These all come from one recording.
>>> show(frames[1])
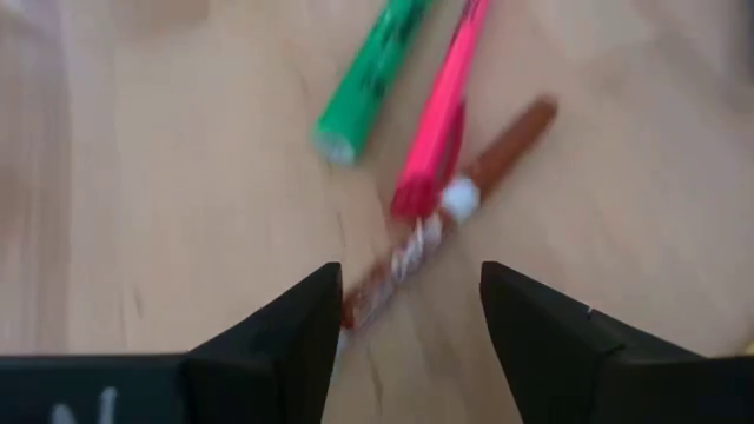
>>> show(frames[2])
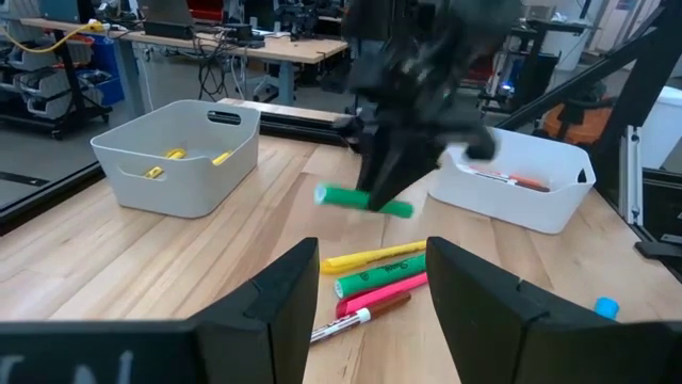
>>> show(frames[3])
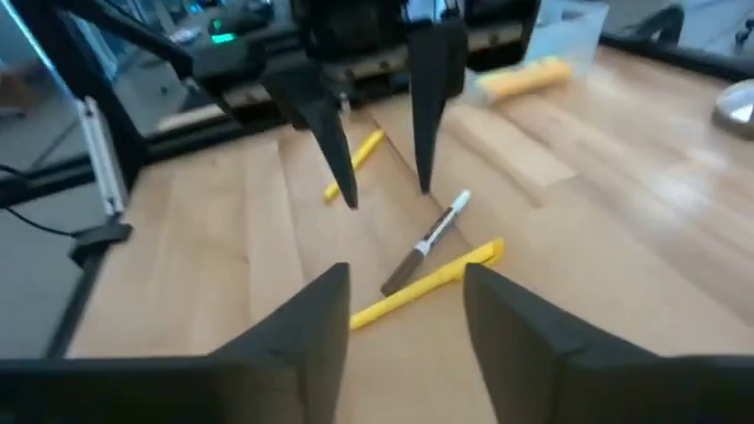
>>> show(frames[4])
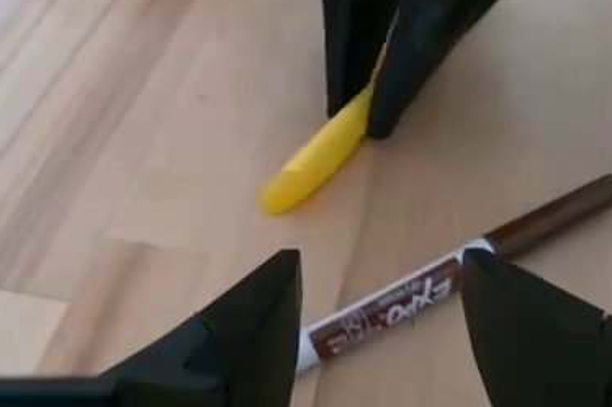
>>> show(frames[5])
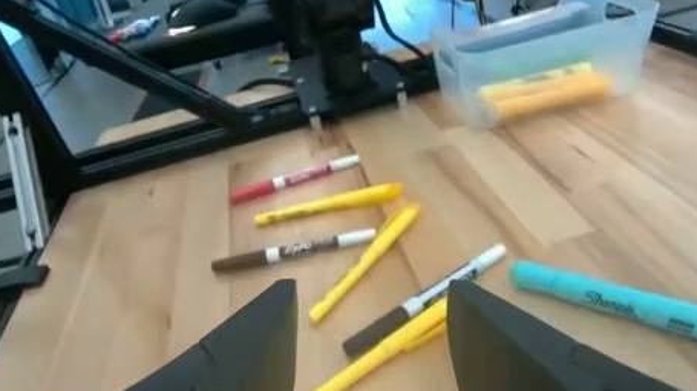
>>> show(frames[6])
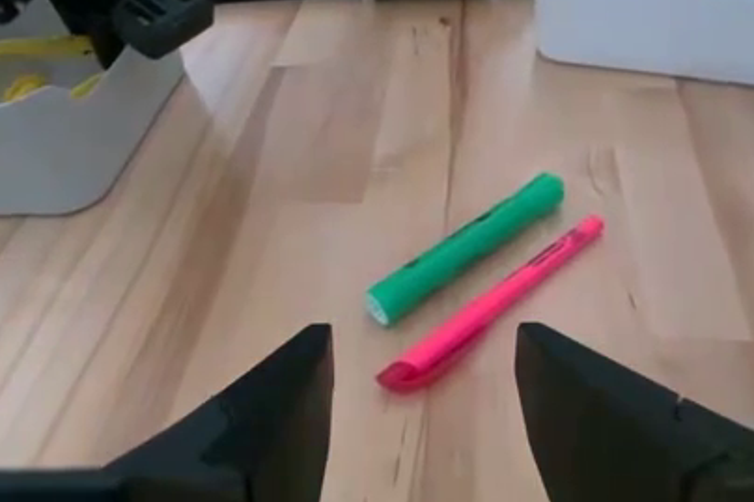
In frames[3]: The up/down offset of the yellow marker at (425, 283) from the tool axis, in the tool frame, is 0.095 meters down.
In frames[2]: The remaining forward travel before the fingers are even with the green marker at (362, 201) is 0.201 meters.
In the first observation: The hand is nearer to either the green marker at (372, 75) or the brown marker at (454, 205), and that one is the brown marker.
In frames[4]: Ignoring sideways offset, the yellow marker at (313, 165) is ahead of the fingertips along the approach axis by 0.082 meters.
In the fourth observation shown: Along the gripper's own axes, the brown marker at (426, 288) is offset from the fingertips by 0.016 meters right, 0.027 meters down and 0.041 meters forward.
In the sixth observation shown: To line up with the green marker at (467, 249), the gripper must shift right.
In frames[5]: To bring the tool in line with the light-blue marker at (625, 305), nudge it right.
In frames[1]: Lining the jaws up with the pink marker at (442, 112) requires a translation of 0.011 meters right and 0.044 meters up.
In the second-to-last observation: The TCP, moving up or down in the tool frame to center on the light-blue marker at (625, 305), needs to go 0.094 meters down.
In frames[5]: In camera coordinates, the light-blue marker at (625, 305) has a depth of 0.285 meters.
